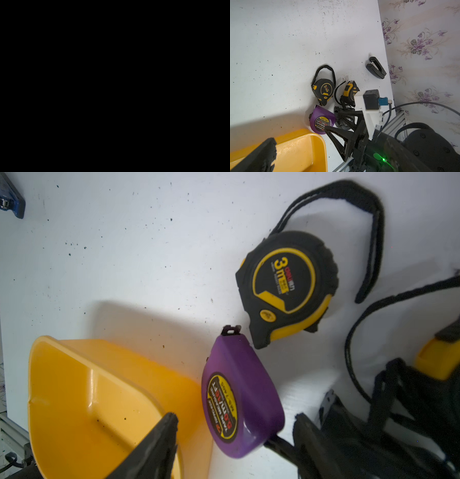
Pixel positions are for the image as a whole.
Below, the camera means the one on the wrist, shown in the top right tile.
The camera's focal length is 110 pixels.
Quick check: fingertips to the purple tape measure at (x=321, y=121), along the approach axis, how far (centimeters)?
approximately 16.7 cm
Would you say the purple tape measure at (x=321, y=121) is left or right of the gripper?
left
